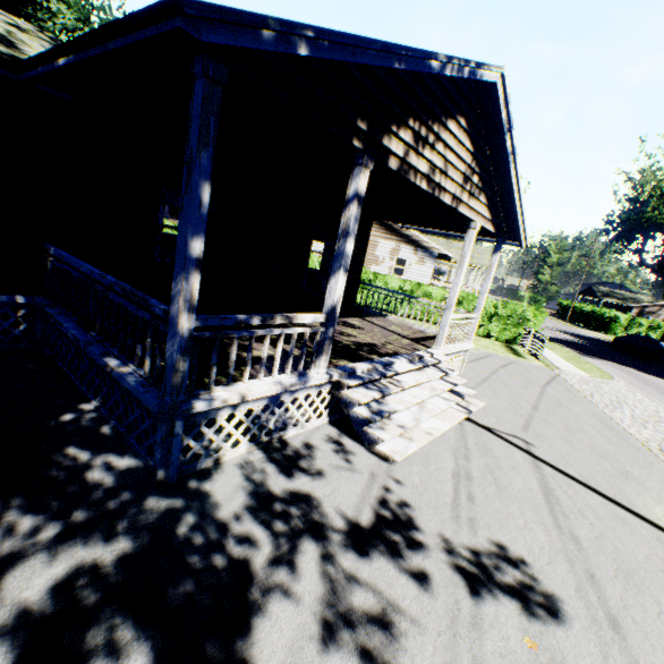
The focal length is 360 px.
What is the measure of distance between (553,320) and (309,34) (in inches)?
2283

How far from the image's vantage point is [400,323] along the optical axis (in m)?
13.3

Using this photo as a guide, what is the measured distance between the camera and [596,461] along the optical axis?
294 inches

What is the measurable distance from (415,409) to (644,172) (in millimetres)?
61990

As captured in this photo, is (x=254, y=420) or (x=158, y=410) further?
(x=254, y=420)

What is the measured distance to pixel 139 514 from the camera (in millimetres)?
3869

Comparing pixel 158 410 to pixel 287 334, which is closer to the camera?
pixel 158 410

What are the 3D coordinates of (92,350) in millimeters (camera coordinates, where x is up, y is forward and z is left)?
(-268, 5138, 3312)

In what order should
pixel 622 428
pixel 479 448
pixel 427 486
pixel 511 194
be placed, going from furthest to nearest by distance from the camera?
1. pixel 622 428
2. pixel 511 194
3. pixel 479 448
4. pixel 427 486

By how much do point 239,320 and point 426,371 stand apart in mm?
5462

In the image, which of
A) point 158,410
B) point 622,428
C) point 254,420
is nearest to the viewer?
point 158,410

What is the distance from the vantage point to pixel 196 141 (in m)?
3.49

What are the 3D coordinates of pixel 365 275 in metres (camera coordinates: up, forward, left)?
(3.34, 21.89, -2.04)

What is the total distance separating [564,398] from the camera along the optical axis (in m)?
11.8

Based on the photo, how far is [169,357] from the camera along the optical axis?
4023 millimetres

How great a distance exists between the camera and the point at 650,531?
5365 mm

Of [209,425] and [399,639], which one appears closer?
[399,639]

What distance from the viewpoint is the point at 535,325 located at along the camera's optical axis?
2000 centimetres

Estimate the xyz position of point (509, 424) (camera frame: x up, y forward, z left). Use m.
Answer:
(-2.24, 8.53, -4.28)

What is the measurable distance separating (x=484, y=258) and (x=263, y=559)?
3935 centimetres

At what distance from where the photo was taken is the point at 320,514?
4.37 metres

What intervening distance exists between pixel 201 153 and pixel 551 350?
22.7 meters

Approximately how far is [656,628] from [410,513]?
276 cm
